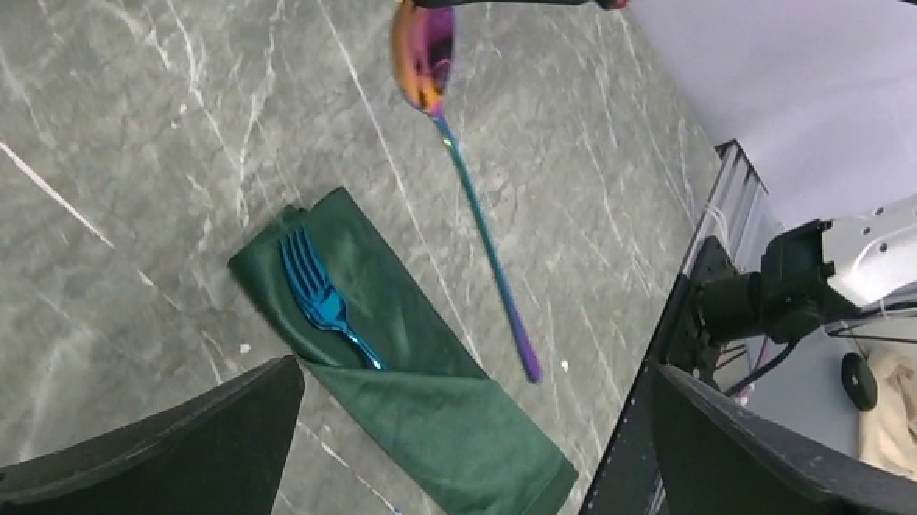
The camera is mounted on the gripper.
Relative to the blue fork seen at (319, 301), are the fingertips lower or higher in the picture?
lower
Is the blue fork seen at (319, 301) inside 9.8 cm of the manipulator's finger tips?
no
